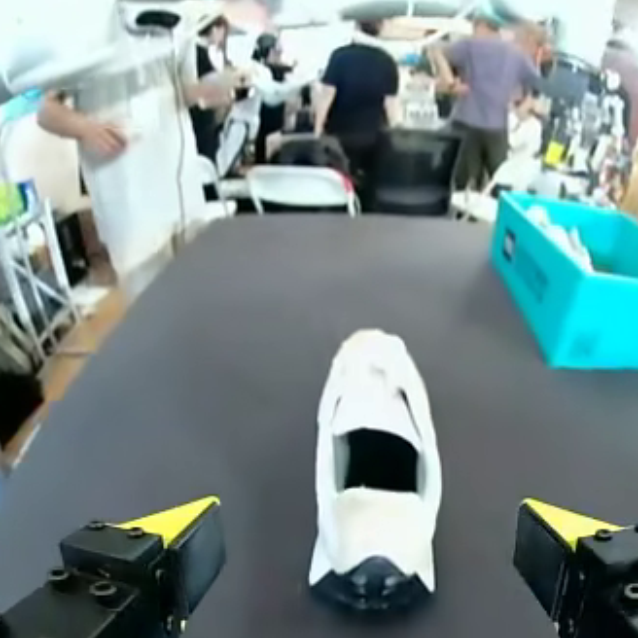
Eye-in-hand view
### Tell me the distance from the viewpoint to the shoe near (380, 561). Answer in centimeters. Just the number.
22.0

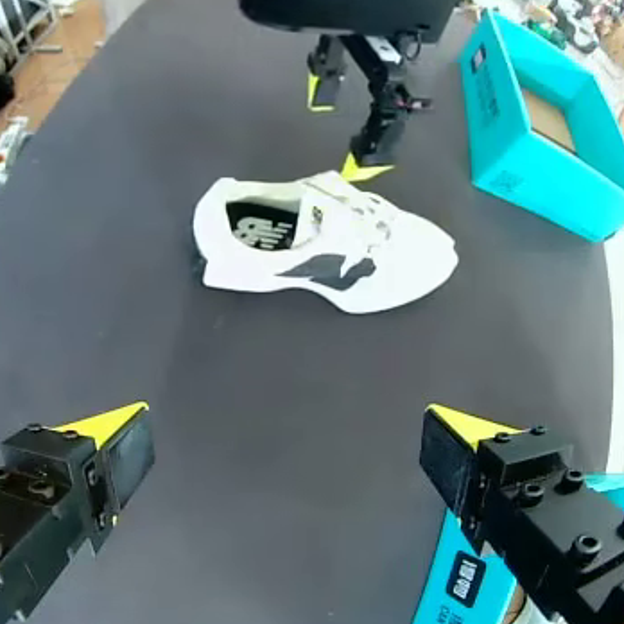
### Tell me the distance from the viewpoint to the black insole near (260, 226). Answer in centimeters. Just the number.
38.3

